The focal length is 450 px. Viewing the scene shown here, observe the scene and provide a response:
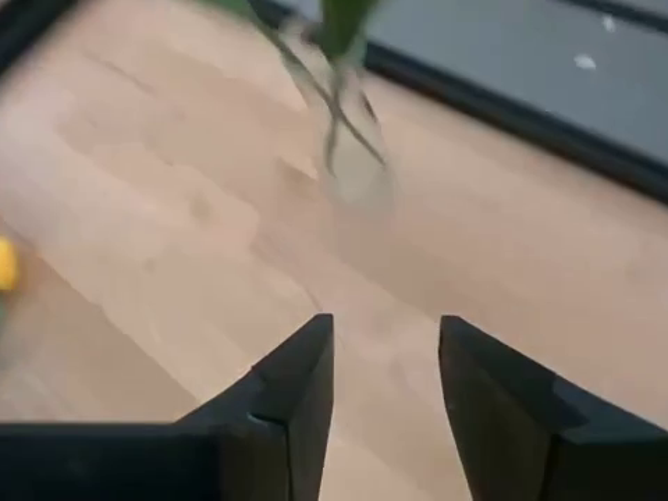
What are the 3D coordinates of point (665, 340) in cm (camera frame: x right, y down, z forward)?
(21.1, 5.7, 27.6)

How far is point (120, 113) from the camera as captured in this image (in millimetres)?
443

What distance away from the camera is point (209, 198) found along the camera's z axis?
0.39 m

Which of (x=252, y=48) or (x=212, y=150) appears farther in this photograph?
(x=252, y=48)

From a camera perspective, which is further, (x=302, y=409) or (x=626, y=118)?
(x=626, y=118)

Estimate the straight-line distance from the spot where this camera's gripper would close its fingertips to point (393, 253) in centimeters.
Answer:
22.7

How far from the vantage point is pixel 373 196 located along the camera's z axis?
0.35 metres

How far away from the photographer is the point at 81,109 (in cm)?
45.5

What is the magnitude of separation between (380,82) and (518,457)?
0.37 meters

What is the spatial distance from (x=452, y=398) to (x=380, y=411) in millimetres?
216

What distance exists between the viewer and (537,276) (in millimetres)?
306

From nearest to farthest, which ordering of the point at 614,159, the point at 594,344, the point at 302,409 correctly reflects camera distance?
1. the point at 302,409
2. the point at 594,344
3. the point at 614,159

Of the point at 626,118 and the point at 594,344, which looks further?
the point at 626,118

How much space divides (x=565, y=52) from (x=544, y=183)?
0.410 ft

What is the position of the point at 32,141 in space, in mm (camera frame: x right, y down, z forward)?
(-300, -109, 452)

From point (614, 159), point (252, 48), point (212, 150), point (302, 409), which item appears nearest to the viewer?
point (302, 409)

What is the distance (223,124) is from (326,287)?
7.39 inches

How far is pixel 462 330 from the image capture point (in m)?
0.09

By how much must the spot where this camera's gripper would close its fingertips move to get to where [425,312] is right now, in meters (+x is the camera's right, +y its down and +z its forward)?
(0.050, 0.024, 0.204)

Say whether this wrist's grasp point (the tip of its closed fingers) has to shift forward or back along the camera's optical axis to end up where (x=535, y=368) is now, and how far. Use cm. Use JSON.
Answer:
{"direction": "back", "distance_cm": 3.4}

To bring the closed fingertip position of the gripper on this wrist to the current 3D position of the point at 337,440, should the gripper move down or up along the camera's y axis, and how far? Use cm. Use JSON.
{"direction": "down", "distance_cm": 10.6}

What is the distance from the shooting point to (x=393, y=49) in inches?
15.47

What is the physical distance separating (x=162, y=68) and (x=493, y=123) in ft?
1.07

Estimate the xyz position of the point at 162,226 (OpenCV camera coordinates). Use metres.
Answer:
(-0.145, -0.021, 0.383)

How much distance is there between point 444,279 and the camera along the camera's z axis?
1.045ft

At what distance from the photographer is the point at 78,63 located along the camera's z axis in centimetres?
48.3

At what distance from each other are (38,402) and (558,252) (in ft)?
1.32
